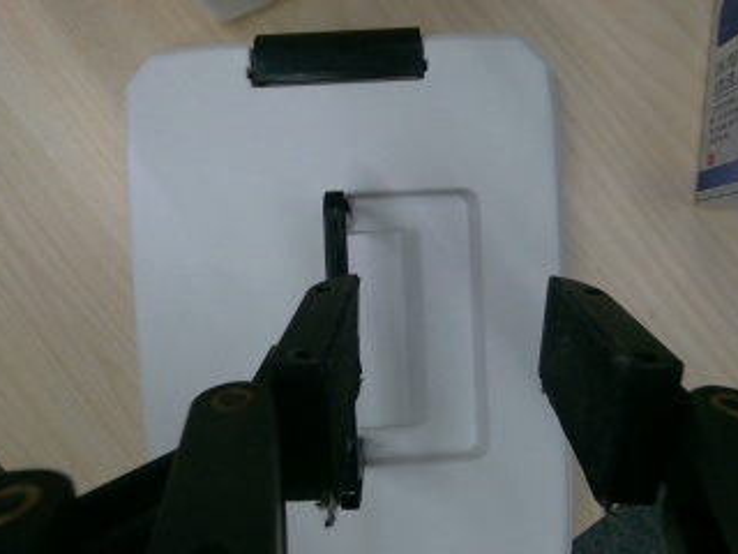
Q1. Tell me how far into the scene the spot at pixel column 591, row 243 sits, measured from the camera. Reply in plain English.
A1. The depth is 8.8 inches.

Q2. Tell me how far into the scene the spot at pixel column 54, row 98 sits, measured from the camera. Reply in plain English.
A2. The depth is 9.1 inches.

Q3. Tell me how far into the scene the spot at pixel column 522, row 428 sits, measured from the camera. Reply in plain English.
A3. The depth is 7.9 inches.

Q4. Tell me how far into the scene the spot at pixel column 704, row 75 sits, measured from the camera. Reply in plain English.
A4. The depth is 8.6 inches.

